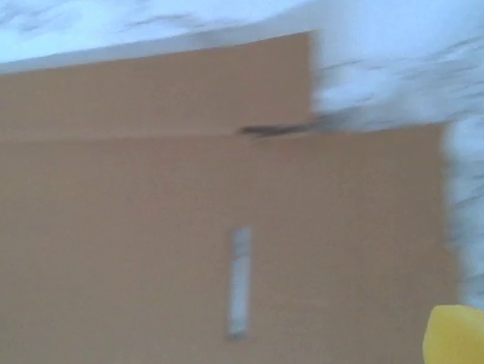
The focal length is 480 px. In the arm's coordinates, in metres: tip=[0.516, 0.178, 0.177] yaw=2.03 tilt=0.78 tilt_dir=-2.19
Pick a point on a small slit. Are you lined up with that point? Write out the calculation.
Small slit: at (238, 296)
Spot straight below the gripper: (341, 286)
Gap right in the image ≈ -0.054 m
Gap up in the image ≈ -0.006 m
Image right, in the arm's axes = (cos(yaw), sin(yaw)) = (cos(2.03), sin(2.03)) = (-0.443, 0.896)
Image up, in the arm's axes = (-sin(yaw), cos(yaw)) = (-0.896, -0.443)
Move = gap right * image right + gap up * image up = -0.054 * (-0.443, 0.896) + (-0.006) * (-0.896, -0.443) = (0.029, -0.046) m
New position = tip + move = (0.516, 0.178) + (0.029, -0.046) = (0.545, 0.132) m
Length of the move = sqrt(0.029^2 + (-0.046)^2) = 0.054 m
Lined up (within 0.02 m)? 0.054 >= 0.02, so no
